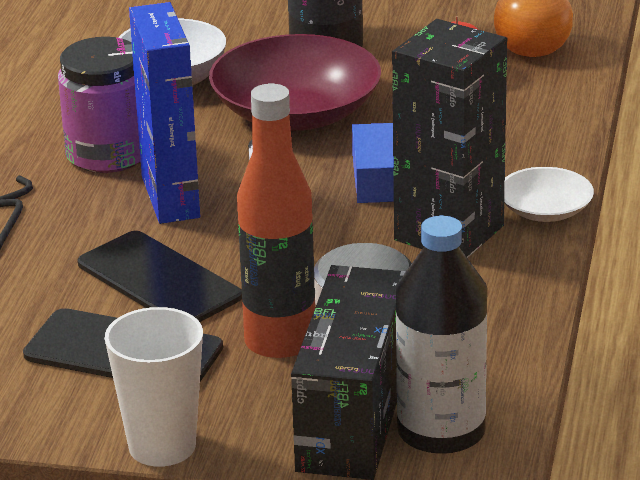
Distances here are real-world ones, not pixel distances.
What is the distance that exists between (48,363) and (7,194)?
0.278 meters

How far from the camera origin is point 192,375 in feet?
5.804

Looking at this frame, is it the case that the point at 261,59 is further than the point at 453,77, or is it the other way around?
the point at 261,59

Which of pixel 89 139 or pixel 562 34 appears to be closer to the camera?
pixel 89 139

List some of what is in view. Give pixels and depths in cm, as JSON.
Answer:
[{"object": "box", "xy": [347, 375], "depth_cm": 174.0}, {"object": "jar", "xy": [99, 104], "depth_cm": 214.9}]

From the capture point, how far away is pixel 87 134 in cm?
216.9

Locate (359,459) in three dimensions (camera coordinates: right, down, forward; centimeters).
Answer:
(3.0, 16.6, 177.5)

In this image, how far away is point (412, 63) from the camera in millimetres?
1973

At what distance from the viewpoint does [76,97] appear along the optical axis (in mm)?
2152

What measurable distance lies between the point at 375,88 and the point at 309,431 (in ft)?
2.066

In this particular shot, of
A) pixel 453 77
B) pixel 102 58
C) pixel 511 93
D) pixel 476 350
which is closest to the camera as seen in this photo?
pixel 476 350

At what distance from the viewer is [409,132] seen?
201.0cm

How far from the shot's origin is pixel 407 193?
6.704ft

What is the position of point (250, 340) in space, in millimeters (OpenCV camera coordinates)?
(-57, 83, 1933)

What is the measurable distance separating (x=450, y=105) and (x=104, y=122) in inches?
14.25

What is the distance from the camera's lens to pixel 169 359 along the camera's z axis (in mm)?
1743

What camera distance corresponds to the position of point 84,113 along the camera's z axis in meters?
2.158

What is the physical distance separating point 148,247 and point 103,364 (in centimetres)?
18.2
